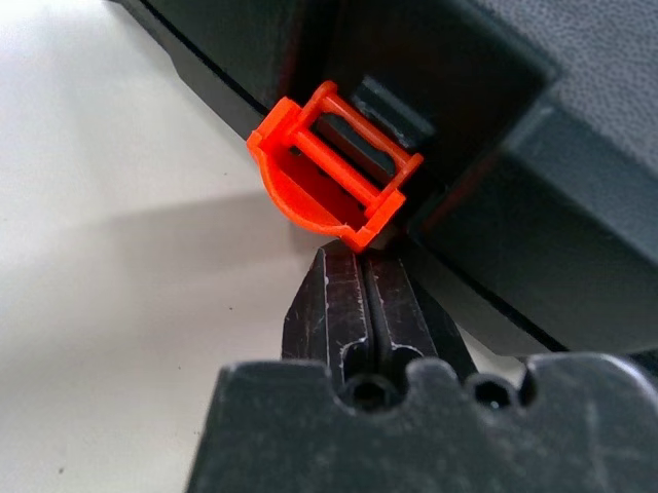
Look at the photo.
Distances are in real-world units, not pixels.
Between the spot at pixel (199, 280) and the spot at pixel (130, 64), the distance is 7.7 cm.
In camera coordinates, the spot at pixel (31, 445) has a depth of 8.6 cm.
Looking through the camera, the spot at pixel (138, 90) is about 12.6 cm away.
Of the two, the spot at pixel (329, 305) and the spot at pixel (199, 280), the one nearest the camera is the spot at pixel (329, 305).
Going straight from the spot at pixel (31, 445) to the spot at pixel (76, 357) covers 1.9 cm.
The z-distance from the camera to the spot at pixel (130, 64) is 12.9 cm.
The distance from the spot at pixel (329, 305) to the spot at pixel (90, 201) is 8.0 cm.
